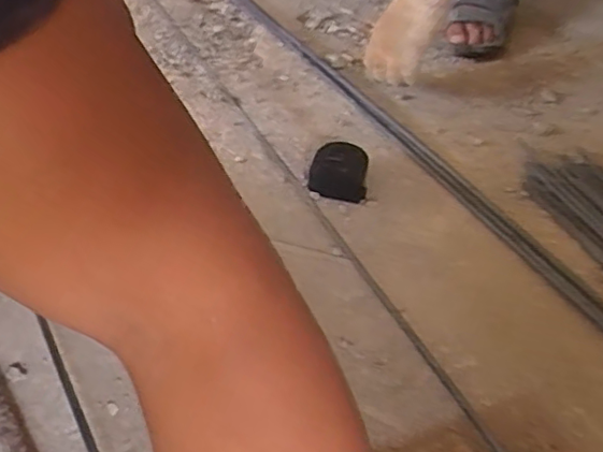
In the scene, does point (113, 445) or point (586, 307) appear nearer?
point (113, 445)

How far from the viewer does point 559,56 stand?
100.2 centimetres

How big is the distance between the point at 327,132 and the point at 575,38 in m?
0.525

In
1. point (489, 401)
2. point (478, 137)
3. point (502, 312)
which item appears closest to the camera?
point (489, 401)

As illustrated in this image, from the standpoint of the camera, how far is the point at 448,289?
2.000 ft

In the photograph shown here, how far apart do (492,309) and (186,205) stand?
0.462m

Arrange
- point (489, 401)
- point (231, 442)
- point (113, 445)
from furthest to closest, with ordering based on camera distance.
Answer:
point (489, 401), point (113, 445), point (231, 442)

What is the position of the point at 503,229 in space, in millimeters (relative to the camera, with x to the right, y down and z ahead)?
(221, 3, 680)

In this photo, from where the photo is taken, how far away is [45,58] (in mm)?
166

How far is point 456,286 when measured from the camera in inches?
24.21

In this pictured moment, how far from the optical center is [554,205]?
71.1cm

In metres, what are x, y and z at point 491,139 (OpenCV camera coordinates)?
(0.249, -0.114, 0.815)

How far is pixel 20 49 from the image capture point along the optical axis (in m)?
0.160

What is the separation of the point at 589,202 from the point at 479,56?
1.153ft

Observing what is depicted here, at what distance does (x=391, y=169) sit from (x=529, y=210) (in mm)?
162

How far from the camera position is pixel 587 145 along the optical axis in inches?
32.13

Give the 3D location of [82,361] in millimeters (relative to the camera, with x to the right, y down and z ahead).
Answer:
(-183, 113, 508)

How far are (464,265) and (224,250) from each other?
1.553ft

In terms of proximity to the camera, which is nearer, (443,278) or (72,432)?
(72,432)

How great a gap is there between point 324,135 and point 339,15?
356mm

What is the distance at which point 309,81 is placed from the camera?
0.883 m

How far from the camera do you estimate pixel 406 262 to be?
25.03 inches

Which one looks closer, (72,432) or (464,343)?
(72,432)
